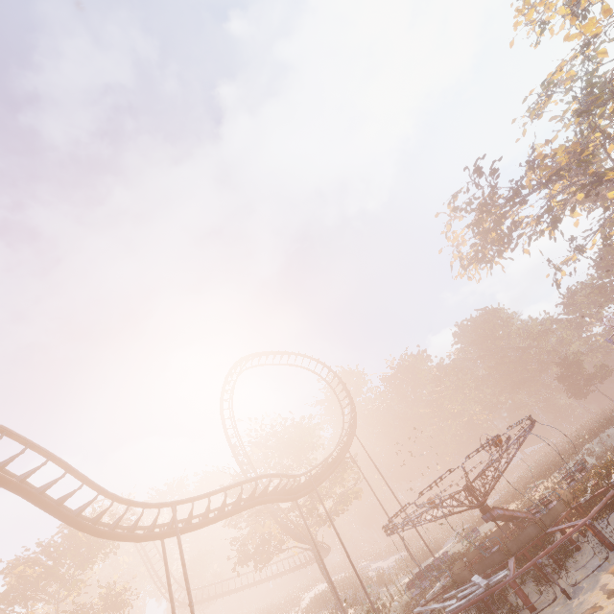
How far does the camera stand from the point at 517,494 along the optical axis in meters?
29.2

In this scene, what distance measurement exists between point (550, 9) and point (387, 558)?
74926 millimetres

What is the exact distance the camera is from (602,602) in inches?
297

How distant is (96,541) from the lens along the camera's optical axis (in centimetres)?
2744

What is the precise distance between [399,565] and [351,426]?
22.6 m

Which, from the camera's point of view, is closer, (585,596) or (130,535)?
(585,596)

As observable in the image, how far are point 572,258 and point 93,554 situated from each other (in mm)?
54392

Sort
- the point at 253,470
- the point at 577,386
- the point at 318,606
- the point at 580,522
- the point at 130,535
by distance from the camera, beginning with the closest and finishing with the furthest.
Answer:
1. the point at 580,522
2. the point at 130,535
3. the point at 253,470
4. the point at 318,606
5. the point at 577,386

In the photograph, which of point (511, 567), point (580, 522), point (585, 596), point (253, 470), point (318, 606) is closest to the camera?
point (585, 596)

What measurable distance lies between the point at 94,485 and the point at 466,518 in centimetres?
5170

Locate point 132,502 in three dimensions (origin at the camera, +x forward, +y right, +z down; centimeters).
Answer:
(1414, -802, 899)

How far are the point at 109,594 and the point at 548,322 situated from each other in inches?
3068

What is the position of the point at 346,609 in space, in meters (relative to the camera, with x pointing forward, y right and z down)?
(28.56, 3.70, 28.16)

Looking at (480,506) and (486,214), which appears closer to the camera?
(480,506)

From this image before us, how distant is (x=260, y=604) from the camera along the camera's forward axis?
60562 mm

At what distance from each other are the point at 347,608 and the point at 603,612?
3330 cm

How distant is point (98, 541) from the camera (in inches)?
1076

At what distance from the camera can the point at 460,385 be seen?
75312 mm

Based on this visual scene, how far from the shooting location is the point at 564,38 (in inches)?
1160

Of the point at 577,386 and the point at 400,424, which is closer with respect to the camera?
the point at 577,386

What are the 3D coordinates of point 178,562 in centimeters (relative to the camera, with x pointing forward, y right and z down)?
(6850, -2858, 5705)

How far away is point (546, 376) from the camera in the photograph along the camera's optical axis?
2431 inches

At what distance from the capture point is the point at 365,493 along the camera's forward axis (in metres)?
68.9
